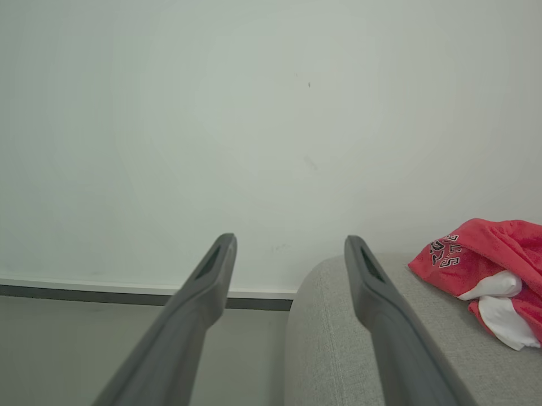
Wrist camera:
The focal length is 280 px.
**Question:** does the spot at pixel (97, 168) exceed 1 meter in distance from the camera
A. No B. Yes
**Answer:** A

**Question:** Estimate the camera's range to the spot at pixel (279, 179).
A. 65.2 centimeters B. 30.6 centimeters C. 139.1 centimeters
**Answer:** A

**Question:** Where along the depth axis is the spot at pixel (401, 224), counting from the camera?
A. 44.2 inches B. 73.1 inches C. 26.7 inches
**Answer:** C

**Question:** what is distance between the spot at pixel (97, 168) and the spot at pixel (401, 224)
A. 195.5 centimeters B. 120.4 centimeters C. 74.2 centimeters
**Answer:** C

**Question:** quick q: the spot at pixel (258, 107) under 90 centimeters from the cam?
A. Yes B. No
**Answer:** A

